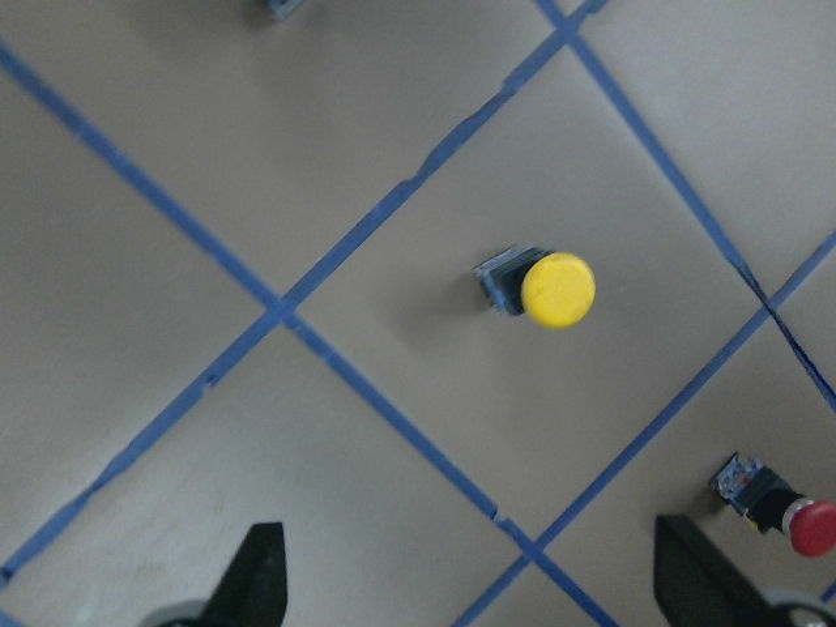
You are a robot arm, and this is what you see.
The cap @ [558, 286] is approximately 4 cm in width.
